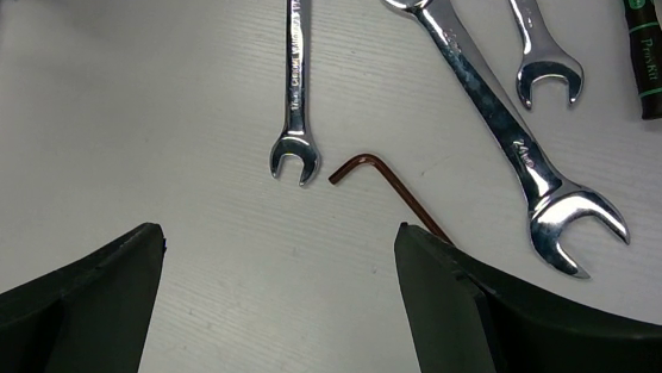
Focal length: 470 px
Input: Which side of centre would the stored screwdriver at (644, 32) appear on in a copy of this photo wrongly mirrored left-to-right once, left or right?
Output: Left
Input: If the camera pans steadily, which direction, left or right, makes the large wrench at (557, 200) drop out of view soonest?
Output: Left
